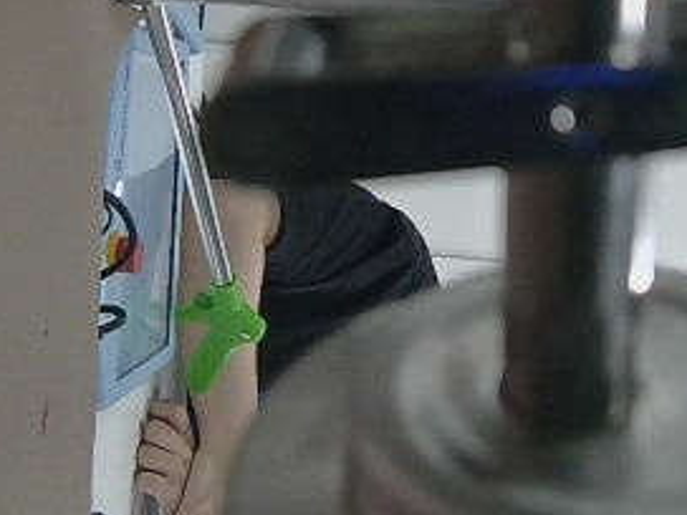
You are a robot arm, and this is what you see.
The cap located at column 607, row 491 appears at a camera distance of 132 mm.
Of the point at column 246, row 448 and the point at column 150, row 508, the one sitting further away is the point at column 150, row 508.
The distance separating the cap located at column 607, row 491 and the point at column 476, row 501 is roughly 15 mm.
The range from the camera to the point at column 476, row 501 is 135 mm.
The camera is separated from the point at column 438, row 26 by 145 mm.
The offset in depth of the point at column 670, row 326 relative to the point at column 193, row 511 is -1016 mm.
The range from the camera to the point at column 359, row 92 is 141 mm.
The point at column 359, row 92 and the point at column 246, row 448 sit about 54 mm from each other.
